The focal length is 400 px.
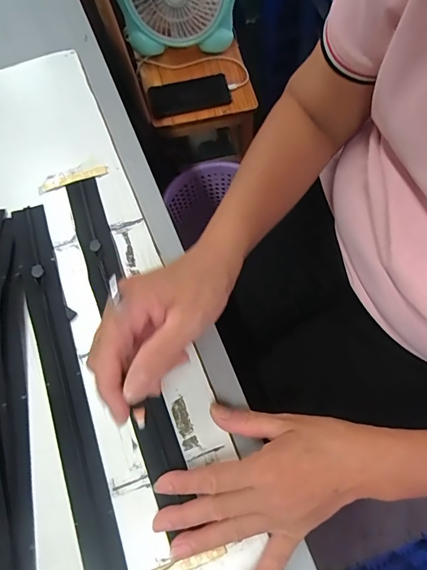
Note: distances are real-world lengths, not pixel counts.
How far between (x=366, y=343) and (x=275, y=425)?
24.9cm

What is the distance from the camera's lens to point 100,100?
21.83 inches

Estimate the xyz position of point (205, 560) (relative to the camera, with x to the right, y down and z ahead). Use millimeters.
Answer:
(-6, 209, 292)

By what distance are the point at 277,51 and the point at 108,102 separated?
0.840m

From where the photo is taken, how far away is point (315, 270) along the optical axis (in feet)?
1.433

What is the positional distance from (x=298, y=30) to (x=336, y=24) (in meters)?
1.040

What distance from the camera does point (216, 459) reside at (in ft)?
1.046

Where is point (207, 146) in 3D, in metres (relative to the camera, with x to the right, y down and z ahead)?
(-0.013, -0.448, 1.350)

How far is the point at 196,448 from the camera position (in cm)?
32.5

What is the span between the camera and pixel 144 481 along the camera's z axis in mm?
317

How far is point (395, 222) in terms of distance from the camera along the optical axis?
1.109 ft

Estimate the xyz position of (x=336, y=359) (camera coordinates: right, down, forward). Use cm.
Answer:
(16.2, 9.9, 51.0)

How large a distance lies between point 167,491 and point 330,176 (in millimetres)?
336

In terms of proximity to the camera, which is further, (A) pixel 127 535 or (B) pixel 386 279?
(B) pixel 386 279

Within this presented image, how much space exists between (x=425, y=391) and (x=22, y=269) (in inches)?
17.56

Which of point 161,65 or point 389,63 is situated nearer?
point 389,63

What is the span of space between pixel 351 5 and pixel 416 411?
1.282 ft

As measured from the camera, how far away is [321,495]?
0.918 ft

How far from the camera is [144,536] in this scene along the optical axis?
0.302 meters

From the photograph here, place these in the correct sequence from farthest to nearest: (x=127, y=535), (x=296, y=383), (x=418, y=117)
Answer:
(x=296, y=383) → (x=127, y=535) → (x=418, y=117)

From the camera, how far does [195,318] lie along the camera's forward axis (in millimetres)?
267

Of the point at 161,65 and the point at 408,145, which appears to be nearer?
the point at 408,145

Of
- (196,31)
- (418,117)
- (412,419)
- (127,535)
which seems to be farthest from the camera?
(196,31)
